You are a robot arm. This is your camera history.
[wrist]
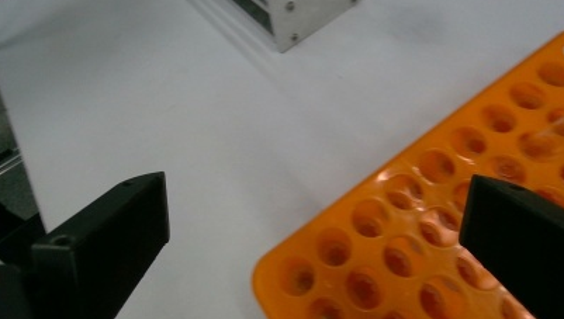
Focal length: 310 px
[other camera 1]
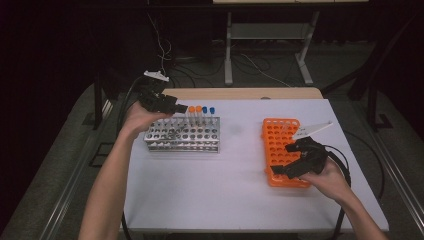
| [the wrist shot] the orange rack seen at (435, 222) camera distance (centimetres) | 14.5 |
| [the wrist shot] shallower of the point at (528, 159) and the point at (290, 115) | point at (528, 159) |
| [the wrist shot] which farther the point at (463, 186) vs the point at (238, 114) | point at (238, 114) |
